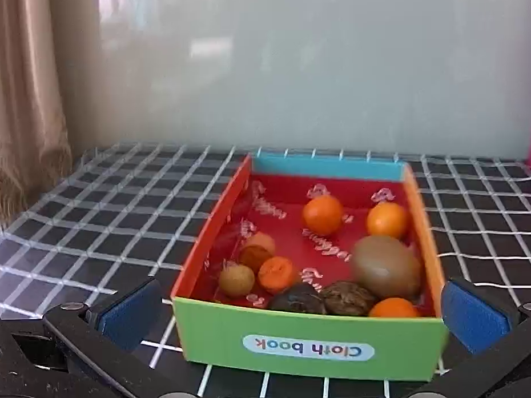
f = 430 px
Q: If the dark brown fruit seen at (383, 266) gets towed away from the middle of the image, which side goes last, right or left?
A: Left.
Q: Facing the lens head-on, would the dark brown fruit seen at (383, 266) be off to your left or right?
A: Left.
